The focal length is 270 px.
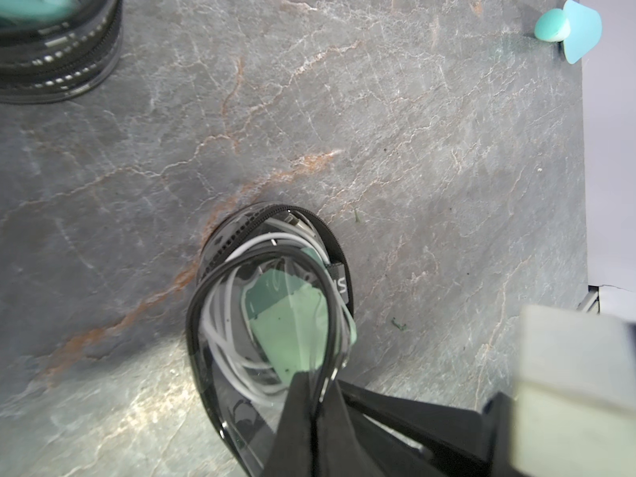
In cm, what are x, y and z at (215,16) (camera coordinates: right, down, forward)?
(-5.1, -10.3, 12.9)

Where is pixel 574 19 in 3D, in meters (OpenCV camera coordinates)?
(0.336, -0.269, 0.363)

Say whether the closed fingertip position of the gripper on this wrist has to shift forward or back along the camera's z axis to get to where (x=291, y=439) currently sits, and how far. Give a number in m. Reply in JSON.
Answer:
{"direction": "back", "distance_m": 0.030}

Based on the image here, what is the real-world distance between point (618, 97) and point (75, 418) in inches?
27.06

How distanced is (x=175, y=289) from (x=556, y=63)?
0.52 metres

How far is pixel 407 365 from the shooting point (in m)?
0.22

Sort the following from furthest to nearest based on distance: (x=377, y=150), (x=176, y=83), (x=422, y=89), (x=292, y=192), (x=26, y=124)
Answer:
(x=422, y=89), (x=377, y=150), (x=292, y=192), (x=176, y=83), (x=26, y=124)

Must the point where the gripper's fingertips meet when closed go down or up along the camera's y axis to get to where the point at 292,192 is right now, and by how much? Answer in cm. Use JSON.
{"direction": "up", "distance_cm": 7.5}

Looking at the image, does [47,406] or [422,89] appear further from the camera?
[422,89]

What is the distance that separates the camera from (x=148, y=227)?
11.7 cm

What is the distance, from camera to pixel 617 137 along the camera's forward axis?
42.9 centimetres

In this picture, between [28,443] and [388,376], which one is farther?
[388,376]

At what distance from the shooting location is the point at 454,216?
251mm

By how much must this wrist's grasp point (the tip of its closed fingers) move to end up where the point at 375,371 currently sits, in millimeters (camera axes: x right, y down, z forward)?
(47, 43, 107)

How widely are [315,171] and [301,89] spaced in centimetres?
4.5

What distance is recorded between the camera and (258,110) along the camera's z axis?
14.3 centimetres

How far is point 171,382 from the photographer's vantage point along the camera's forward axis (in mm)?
125

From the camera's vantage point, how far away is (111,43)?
9.5 centimetres

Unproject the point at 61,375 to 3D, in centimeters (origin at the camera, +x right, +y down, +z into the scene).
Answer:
(-10.3, 5.1, 10.3)

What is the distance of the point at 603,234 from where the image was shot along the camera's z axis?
18.72 inches

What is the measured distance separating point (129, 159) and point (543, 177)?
45.5cm

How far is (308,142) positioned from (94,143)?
104 millimetres

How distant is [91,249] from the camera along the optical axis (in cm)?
10.6

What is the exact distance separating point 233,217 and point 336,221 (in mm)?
69

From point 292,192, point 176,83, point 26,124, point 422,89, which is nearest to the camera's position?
point 26,124

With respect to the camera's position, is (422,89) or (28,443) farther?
(422,89)

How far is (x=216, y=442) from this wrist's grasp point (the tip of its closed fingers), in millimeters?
83
